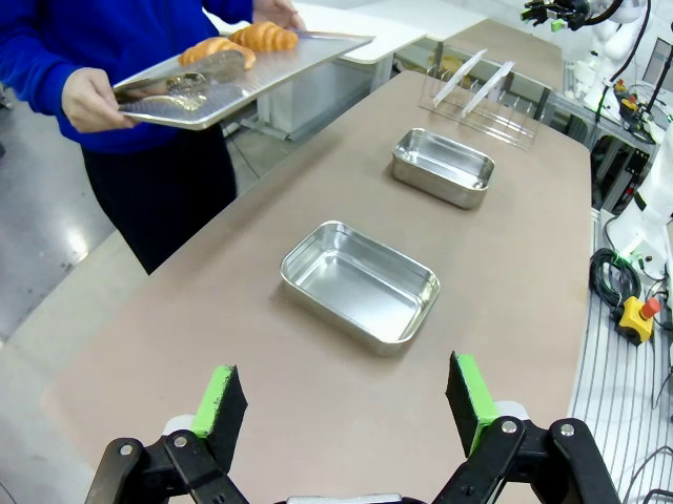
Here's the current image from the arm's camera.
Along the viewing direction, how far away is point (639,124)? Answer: about 1.283 m
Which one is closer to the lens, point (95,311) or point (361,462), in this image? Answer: point (361,462)
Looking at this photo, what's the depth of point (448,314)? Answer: about 0.511 m
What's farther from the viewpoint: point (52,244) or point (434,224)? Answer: point (52,244)
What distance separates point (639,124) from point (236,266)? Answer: about 1.819 m
